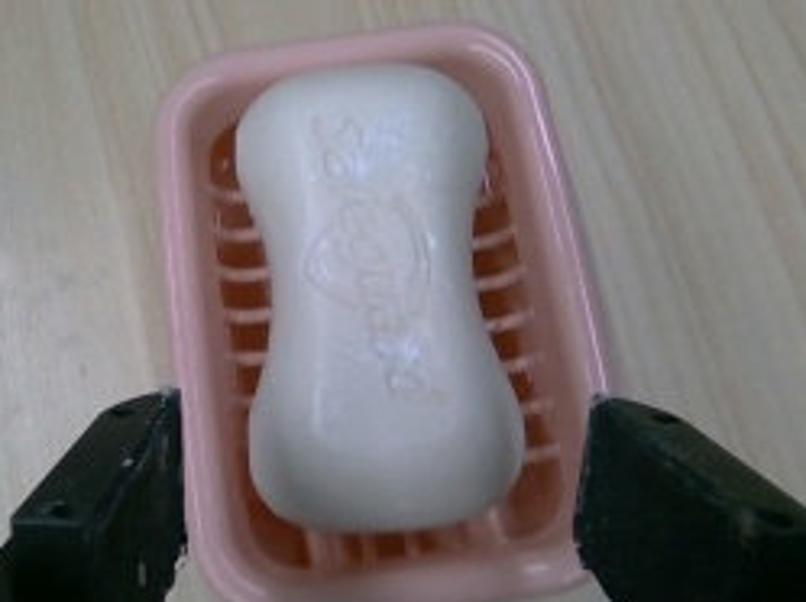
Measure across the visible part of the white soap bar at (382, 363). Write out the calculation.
Real size ≈ 8.8 cm
Edges: (370, 65), (390, 531)
Apparent size = √((390 − 370)² + (531 − 65)²) = 466 px
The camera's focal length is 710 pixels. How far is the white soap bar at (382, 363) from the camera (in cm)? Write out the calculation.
Depth = focal length × real size ÷ apparent size = 710 × 8.8 ÷ 466 = 13.4 cm
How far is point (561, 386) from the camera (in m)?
0.142
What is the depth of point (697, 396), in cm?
16.8
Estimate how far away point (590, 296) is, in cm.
14.0
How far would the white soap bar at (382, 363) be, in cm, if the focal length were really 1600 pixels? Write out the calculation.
Depth = focal length × real size ÷ apparent size = 1600 × 8.8 ÷ 466 = 30.2 cm
